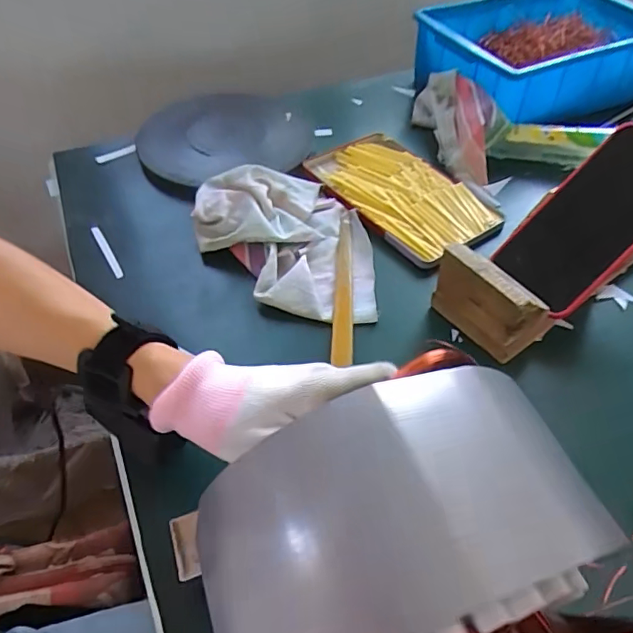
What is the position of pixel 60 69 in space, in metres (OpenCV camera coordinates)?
(-0.498, -0.481, 1.053)

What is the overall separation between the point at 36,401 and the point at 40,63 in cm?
66.4

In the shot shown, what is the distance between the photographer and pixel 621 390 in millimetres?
385

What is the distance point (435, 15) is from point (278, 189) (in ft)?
1.102

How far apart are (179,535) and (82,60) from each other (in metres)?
0.975

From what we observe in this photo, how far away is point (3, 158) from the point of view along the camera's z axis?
90.4cm

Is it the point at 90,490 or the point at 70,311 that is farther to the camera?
the point at 90,490

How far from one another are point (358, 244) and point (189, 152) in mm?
215

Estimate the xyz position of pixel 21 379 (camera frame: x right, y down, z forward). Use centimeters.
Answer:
(-53.3, 11.5, 96.1)

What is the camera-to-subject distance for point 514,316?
0.370m

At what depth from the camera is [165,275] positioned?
0.476 metres

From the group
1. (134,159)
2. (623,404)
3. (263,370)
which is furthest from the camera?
(134,159)

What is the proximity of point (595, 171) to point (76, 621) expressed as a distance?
0.595 metres

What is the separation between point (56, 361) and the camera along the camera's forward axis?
323 millimetres

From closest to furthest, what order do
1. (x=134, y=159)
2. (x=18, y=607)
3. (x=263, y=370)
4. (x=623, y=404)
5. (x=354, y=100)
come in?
(x=263, y=370) < (x=623, y=404) < (x=18, y=607) < (x=134, y=159) < (x=354, y=100)

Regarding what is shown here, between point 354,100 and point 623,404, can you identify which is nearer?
point 623,404

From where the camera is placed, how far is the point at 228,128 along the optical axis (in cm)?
63.0

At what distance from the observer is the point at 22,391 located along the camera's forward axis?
3.190 feet

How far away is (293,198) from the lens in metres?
0.517

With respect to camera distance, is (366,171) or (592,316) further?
(366,171)

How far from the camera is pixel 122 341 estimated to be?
29.9 centimetres

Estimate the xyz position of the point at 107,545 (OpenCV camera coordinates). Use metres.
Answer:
(-0.223, 0.246, 0.559)

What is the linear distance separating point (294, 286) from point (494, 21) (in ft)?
1.750
